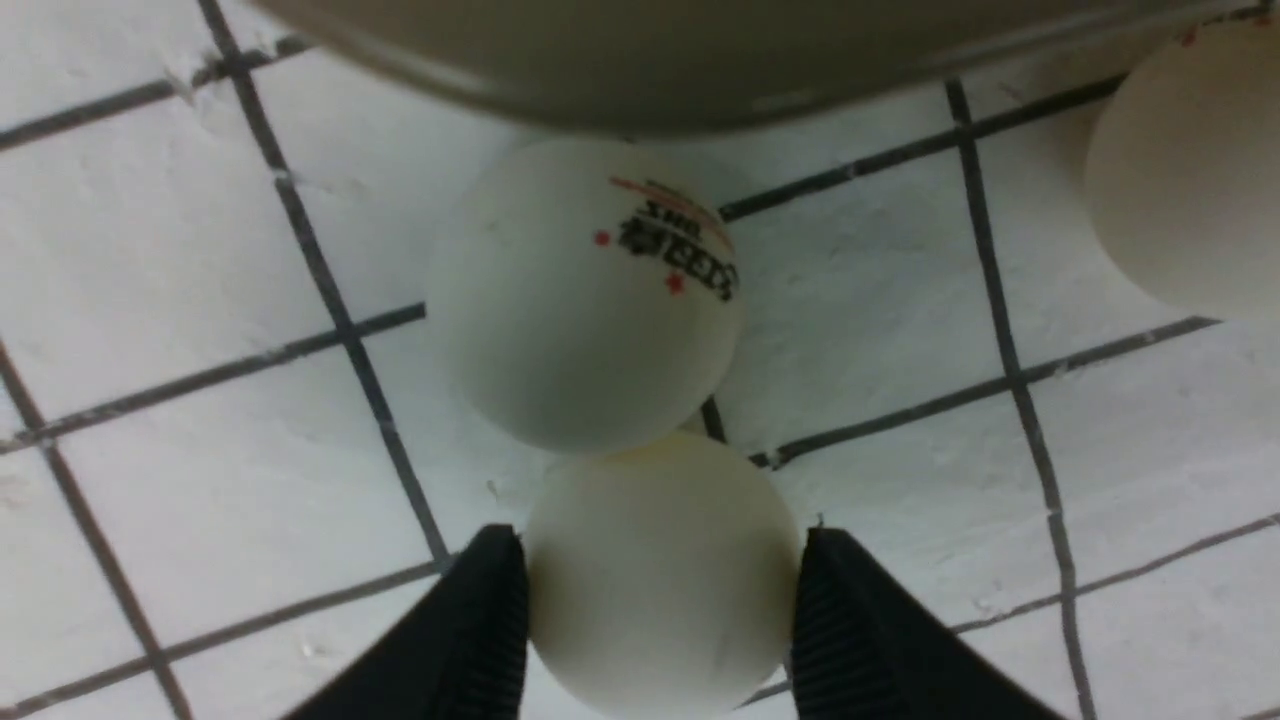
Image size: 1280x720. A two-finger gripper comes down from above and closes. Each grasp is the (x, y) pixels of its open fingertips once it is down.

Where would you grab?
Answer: [[365, 277], [800, 279]]

